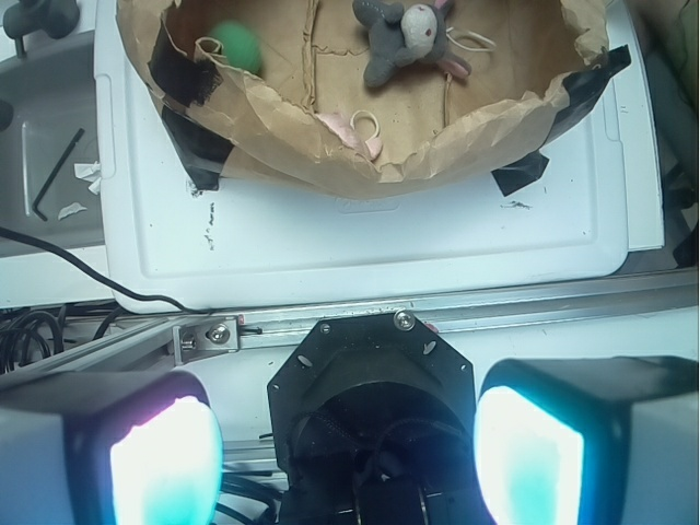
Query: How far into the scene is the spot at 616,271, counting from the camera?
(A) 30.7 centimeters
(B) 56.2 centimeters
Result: A
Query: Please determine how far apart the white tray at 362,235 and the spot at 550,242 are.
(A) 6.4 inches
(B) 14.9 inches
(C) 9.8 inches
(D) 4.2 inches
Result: A
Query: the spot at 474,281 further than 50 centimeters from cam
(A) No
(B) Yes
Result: A
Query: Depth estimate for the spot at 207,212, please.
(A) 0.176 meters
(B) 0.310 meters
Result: B
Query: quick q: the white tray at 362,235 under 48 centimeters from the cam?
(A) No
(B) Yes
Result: B
